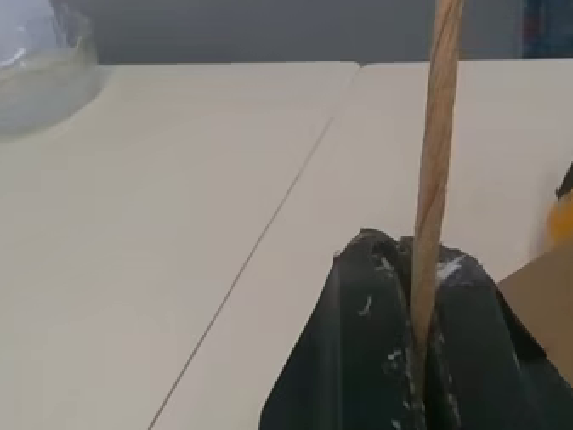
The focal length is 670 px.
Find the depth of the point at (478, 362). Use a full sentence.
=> In camera coordinates, the point at (478, 362) has a depth of 0.06 m.
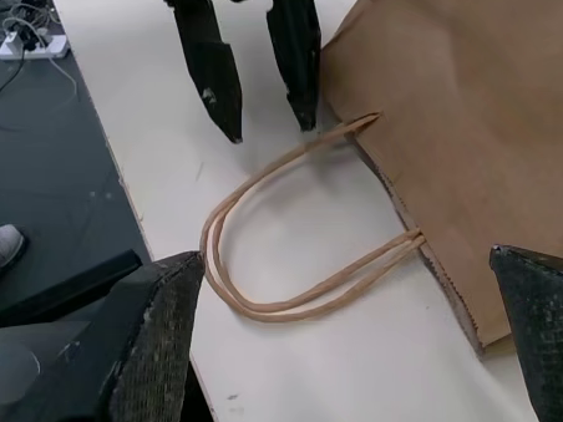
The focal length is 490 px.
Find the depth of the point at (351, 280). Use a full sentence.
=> In camera coordinates, the point at (351, 280) has a depth of 0.21 m.
